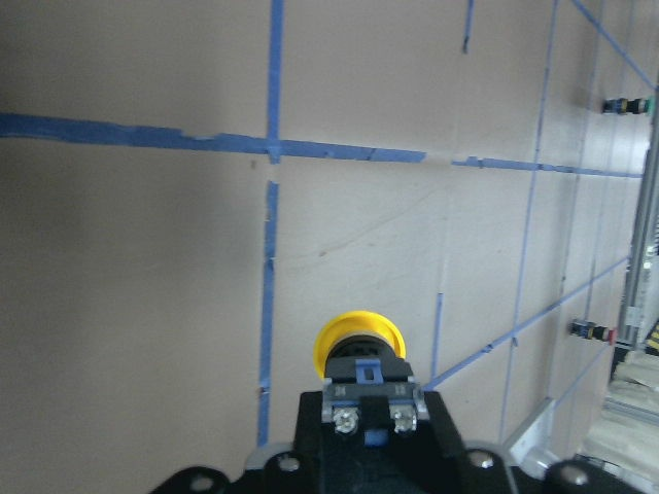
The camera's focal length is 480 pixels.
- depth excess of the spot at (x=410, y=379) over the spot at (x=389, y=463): 1.3 inches.
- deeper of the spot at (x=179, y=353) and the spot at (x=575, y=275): The spot at (x=575, y=275).
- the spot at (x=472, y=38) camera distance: 18.6 inches.
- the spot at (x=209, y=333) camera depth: 11.0 inches.
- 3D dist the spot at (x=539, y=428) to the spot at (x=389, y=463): 34.7 inches.
